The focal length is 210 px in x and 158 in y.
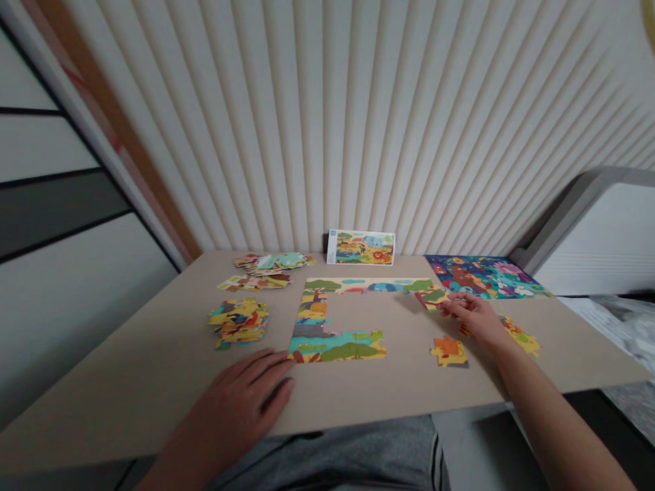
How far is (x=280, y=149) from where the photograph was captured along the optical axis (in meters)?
1.199

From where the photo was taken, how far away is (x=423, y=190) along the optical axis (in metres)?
1.075

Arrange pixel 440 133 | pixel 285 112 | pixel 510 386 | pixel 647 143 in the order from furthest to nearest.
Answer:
pixel 285 112 > pixel 440 133 > pixel 647 143 > pixel 510 386

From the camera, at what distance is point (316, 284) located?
495mm

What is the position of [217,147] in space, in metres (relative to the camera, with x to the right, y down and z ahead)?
(-0.536, -0.674, 1.289)

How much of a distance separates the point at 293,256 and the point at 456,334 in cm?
42.4

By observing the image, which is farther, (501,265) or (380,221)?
(380,221)

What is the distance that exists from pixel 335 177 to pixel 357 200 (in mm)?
201

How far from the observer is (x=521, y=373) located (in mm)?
242

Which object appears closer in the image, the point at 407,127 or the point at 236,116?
the point at 407,127

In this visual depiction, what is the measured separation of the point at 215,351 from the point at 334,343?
170 mm

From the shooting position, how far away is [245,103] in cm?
109.7

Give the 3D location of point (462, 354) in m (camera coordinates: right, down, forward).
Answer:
(0.229, 0.251, 0.317)

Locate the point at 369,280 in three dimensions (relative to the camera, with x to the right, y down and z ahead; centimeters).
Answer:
(10.3, 11.3, 50.8)

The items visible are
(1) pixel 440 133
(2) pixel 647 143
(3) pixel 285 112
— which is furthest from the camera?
(3) pixel 285 112

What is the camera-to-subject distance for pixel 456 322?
36.7cm

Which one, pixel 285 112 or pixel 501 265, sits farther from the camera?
pixel 285 112

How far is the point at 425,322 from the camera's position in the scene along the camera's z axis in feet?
1.252

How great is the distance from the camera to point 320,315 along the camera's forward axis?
1.367ft

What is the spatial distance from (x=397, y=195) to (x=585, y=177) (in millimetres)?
827

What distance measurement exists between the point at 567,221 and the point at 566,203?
0.213 ft

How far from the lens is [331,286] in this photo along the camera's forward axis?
0.489 meters

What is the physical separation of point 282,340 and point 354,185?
107.2 cm
